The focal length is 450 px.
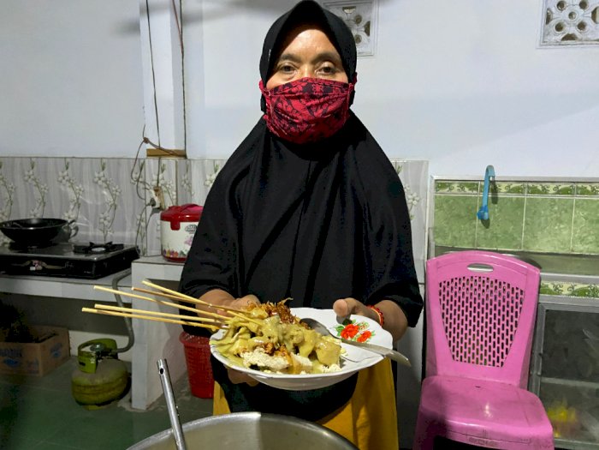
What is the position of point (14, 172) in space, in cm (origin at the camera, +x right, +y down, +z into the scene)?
(-188, -34, 299)

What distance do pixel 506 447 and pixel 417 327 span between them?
61 centimetres

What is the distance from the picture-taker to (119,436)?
2178 millimetres

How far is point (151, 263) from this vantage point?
7.63 ft

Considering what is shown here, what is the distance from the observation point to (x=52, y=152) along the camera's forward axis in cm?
298

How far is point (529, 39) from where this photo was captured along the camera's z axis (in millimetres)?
2229

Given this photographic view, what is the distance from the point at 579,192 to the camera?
7.37ft

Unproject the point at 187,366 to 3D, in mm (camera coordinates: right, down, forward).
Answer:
(-616, 779, 2504)

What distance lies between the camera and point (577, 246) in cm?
228

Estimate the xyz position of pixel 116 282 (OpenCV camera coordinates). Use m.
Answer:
(-0.96, 0.30, 2.40)

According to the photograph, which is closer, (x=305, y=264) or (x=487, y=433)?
(x=305, y=264)

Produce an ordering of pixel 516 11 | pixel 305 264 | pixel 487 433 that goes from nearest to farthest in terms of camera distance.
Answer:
pixel 305 264 → pixel 487 433 → pixel 516 11

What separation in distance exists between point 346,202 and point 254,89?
174 cm

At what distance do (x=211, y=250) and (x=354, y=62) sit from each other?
0.56m

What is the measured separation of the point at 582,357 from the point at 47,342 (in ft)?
9.64

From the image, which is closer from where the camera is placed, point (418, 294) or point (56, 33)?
point (418, 294)

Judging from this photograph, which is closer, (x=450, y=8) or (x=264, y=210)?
(x=264, y=210)

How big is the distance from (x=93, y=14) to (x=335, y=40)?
2.42 meters

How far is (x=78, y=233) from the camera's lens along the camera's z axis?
2.94 m

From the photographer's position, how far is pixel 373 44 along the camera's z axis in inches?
95.0

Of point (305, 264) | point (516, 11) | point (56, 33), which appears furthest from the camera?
point (56, 33)

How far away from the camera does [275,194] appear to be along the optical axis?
42.8 inches

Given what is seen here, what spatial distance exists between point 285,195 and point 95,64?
7.72 ft
